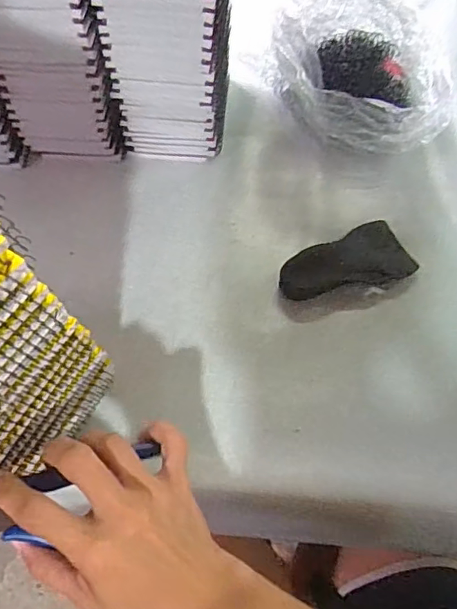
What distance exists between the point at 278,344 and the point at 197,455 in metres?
0.109

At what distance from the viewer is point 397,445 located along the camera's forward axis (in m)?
0.366

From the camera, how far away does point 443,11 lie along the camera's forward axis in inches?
23.78

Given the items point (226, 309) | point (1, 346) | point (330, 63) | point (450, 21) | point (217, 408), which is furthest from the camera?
point (450, 21)

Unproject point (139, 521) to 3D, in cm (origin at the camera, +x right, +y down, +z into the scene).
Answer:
(-4.6, 11.2, 26.2)

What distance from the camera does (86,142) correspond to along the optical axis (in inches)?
19.32

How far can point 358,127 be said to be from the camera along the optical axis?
434 mm

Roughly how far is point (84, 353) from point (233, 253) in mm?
167

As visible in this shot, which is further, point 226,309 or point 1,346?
point 226,309

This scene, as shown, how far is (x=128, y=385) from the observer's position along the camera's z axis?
0.395 metres

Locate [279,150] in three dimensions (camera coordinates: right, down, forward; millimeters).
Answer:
(52, -156, 522)

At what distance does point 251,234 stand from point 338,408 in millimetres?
174

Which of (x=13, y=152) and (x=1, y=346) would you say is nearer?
(x=1, y=346)

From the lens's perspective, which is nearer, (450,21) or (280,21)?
(280,21)

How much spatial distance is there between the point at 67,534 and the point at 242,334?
207 millimetres

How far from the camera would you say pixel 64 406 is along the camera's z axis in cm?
34.4

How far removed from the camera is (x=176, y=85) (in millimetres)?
443

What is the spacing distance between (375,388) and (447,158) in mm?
254

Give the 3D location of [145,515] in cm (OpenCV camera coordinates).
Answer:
(-4.3, 11.1, 26.5)

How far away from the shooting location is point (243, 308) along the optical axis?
423 mm

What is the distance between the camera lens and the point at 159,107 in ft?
1.534

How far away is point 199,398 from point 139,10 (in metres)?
0.291

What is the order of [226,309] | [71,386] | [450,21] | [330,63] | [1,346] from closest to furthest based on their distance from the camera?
[1,346], [71,386], [226,309], [330,63], [450,21]
